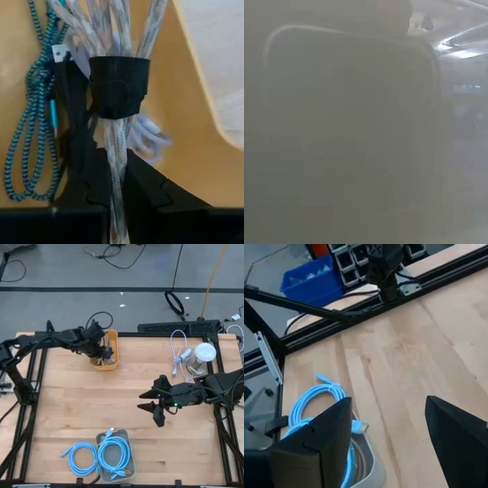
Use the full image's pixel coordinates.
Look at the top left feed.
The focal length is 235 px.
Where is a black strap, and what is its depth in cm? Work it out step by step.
Location: (118, 87)
Endpoints: (119, 56), (119, 118)
Size in pixels = 118 - 56 = 62 px
Physical size: about 2.3 cm
Distance = focal length * physical size / size in pixels = 235 * 2.3 / 62 = 8.7 cm
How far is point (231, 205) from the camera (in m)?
0.137
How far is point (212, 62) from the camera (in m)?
0.208
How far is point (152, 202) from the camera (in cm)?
6.1
